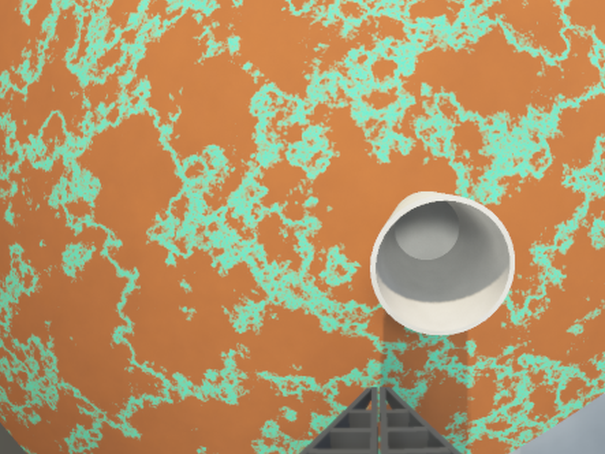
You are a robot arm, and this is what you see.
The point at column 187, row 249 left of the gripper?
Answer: yep
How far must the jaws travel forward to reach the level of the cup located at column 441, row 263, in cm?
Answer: 20.3 centimeters
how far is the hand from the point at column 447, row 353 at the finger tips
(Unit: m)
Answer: 0.251 meters
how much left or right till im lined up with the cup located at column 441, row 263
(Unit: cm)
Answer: right: 5.2 centimeters
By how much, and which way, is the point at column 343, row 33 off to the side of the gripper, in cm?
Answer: left: 2.7 centimeters
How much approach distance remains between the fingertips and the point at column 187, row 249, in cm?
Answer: 22.4 centimeters
